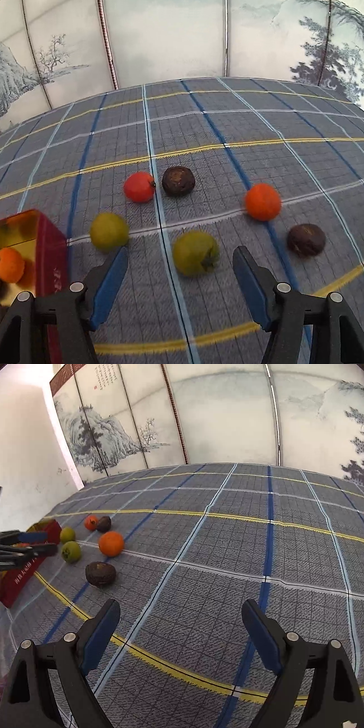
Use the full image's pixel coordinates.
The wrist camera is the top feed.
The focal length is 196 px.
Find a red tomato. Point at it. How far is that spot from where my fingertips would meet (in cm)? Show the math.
Where the fingertips would meet: at (178, 247), depth ≈ 13.1 cm
Red tomato: at (140, 186), depth ≈ 19.4 cm
Ahead = object depth - fingertip depth = 19.4 - 13.1 = 6.3 cm
Right of the fingertips ≈ -4.0 cm
Down from the fingertips ≈ -4.5 cm
Distance = sqrt(ahead^2 + right^2 + down^2) = sqrt(6.3^2 + (-4.0)^2 + (-4.5)^2) = 8.7 cm
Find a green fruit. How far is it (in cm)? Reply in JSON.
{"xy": [195, 257], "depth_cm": 13.9}
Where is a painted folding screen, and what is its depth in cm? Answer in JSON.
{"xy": [178, 29], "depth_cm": 56.8}
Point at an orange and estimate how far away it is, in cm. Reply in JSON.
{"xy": [262, 201], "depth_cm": 16.9}
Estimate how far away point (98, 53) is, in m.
0.605
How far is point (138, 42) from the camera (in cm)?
58.9
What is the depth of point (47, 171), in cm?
26.1
